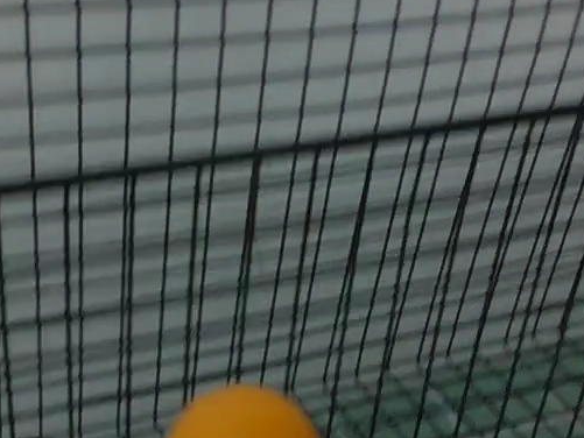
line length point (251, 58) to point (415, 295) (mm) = 140
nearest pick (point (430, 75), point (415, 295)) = point (430, 75)
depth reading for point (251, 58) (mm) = 309
